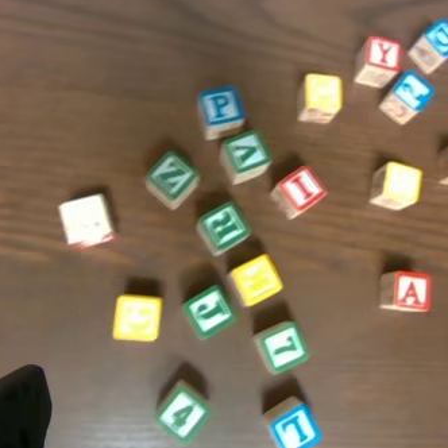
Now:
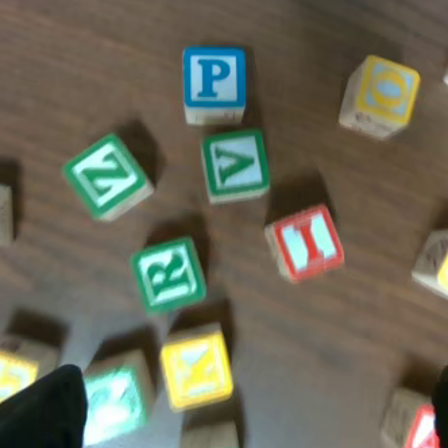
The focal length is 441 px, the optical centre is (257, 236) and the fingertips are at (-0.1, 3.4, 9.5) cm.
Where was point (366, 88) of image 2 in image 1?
[311, 93]
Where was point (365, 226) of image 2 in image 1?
[332, 178]
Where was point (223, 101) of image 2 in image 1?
[230, 118]
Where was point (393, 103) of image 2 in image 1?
[329, 98]
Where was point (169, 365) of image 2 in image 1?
[238, 280]
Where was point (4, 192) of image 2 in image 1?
[107, 204]
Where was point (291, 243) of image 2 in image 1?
[292, 190]
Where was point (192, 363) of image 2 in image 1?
[252, 276]
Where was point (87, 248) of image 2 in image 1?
[163, 231]
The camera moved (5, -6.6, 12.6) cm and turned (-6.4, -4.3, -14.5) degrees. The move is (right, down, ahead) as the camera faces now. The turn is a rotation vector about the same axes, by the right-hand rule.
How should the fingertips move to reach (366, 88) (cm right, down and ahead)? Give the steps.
In image 1: (311, 93)
Lens distortion: small
Corrected for the turn = (311, 93) rotated by (6.4, 4.3, 14.5) degrees = (390, 58)
Parallax in y = 58 - 88 = -30 px
Pixels from centre = 58 - 236 = -178 px
Depth = (focal length · move down - pixels from centre · move ahead) / parallax = (441 · (-6.6) - (-178) · 12.6) / (-30) = (-2910.6 - (-2242.8)) / (-30) = -667.8 / (-30) = 22.3 cm
Right of the camera = (x - centre x) · depth / focal length = (366 - 257) · 22.3 / 441 = 5.5 cm
Down from the camera = (y - centre y) · depth / focal length = (88 - 236) · 22.3 / 441 = -7.5 cm
Offset = (right, down, depth) - fingertips = (5.5, -7.5, 22.3) - (-0.1, 3.4, 9.5) = (5.6, -10.9, 12.8) cm
Between the fingers? no
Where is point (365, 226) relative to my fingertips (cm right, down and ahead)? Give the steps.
In image 1: (332, 178)
Lens distortion: small
Corrected for the turn = (332, 178) rotated by (6.4, 4.3, 14.5) degrees = (387, 152)
Parallax in y = 152 - 226 = -74 px
Pixels from centre = 152 - 236 = -84 px
Depth = (focal length · move down - pixels from centre · move ahead) / parallax = (441 · (-6.6) - (-84) · 12.6) / (-74) = (-2910.6 - (-1058.4)) / (-74) = -1852.2 / (-74) = 25.0 cm
Right of the camera = (x - centre x) · depth / focal length = (365 - 257) · 25.0 / 441 = 6.1 cm
Down from the camera = (y - centre y) · depth / focal length = (226 - 236) · 25.0 / 441 = -0.6 cm
Offset = (right, down, depth) - fingertips = (6.1, -0.6, 25.0) - (-0.1, 3.4, 9.5) = (6.2, -4.0, 15.5) cm
Between the fingers? no
